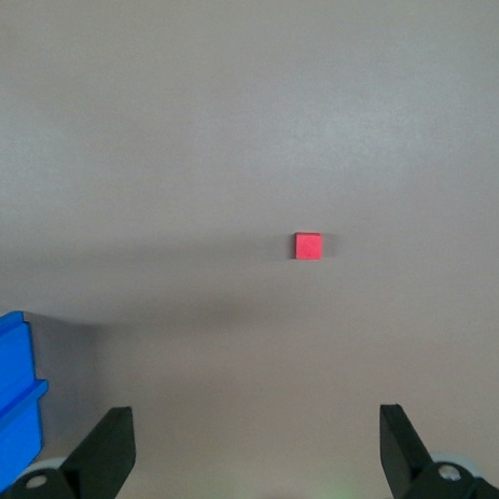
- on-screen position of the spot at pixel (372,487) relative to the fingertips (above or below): Below
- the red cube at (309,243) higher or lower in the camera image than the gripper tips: Higher
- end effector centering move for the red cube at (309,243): Right: 2 inches / up: 1 inch
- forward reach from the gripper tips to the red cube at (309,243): 17 inches
